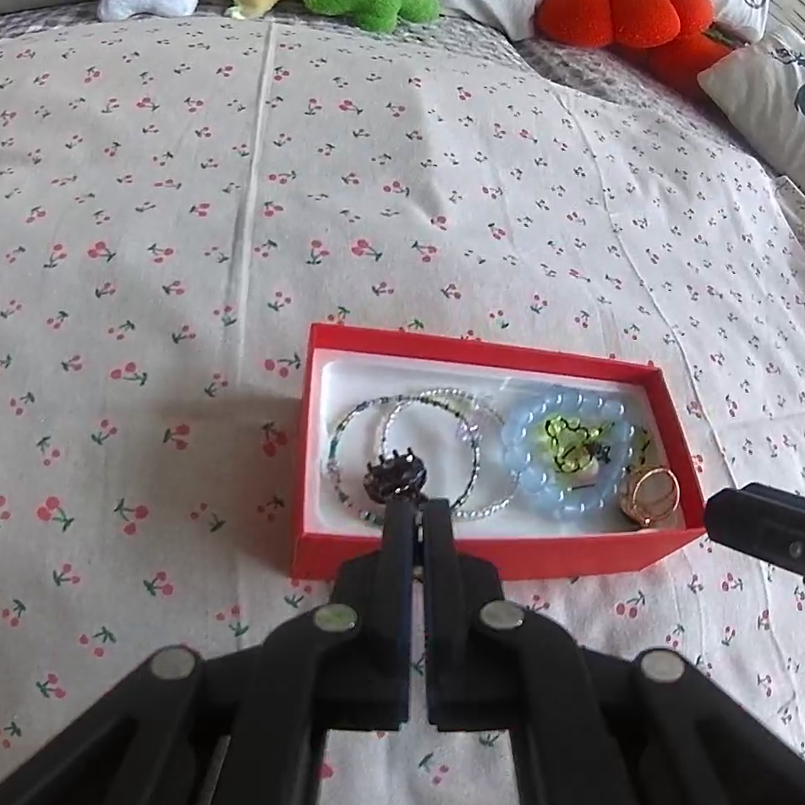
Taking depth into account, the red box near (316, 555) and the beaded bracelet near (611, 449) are 5.5 inches apart.
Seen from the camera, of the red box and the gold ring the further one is the gold ring.
